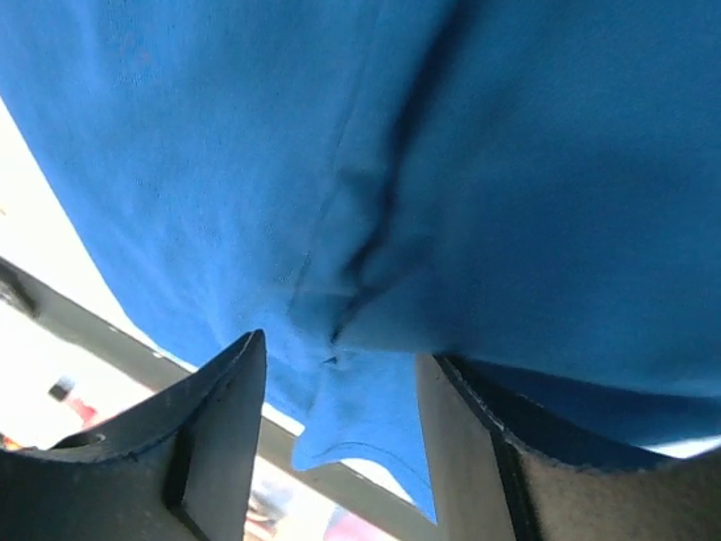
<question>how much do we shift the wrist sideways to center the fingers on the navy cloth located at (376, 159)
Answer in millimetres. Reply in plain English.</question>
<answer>Something like 8mm right.</answer>
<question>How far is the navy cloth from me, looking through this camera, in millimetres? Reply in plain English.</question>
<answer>The camera is 105mm from the navy cloth.</answer>
